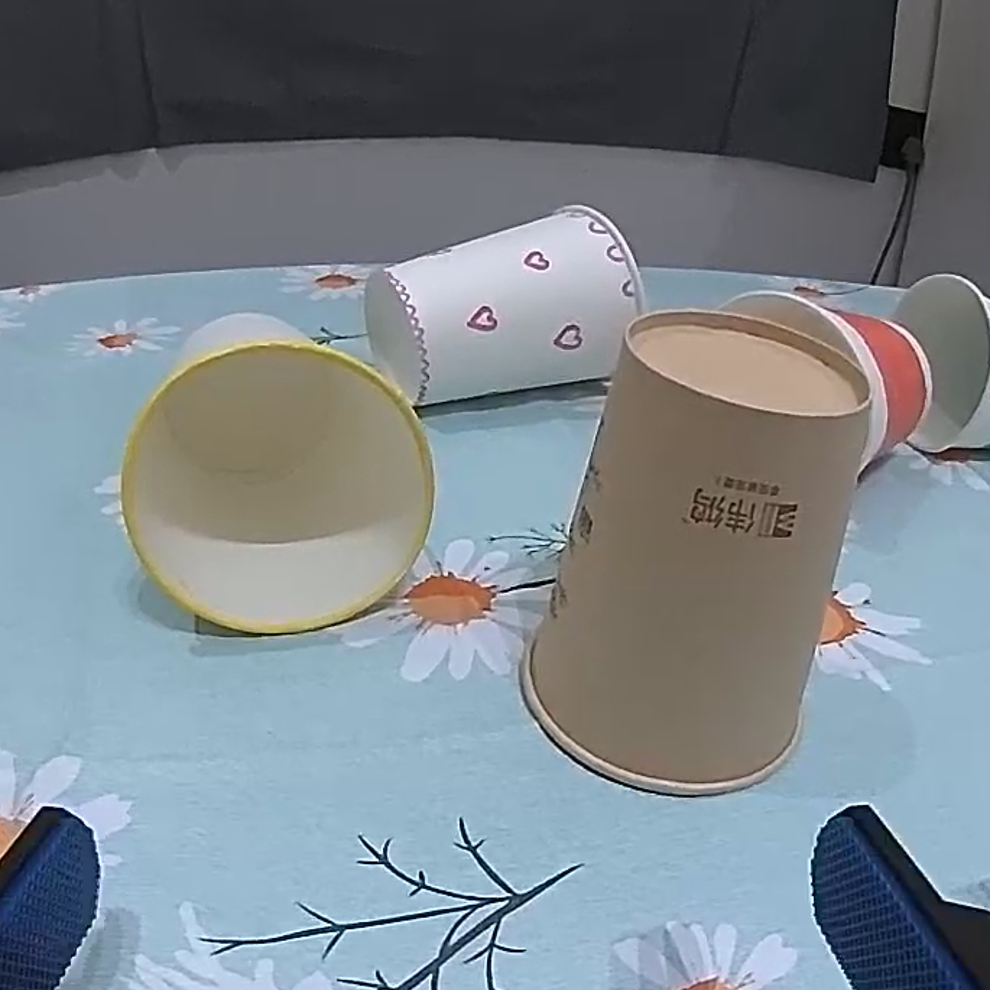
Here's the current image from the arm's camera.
Which half of the photo, right or left, would you crop off to keep the brown paper cup seen at (695, 548)? Return JSON. Answer: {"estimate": "left"}
Answer true or false: the yellow-rimmed cup seen at (281, 490) is to the right of the brown paper cup seen at (695, 548). Return JSON. Answer: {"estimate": "false"}
Would a camera move just long enough to touch the brown paper cup seen at (695, 548) be too short to touch the yellow-rimmed cup seen at (281, 490)? Return JSON. Answer: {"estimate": "yes"}
When painting this scene from back to front, would the yellow-rimmed cup seen at (281, 490) be painted after the brown paper cup seen at (695, 548)? Return JSON. Answer: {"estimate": "no"}
Left or right: which direction should I push the yellow-rimmed cup seen at (281, 490) to widen its gap from the photo's centre line? Return JSON. Answer: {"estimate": "left"}
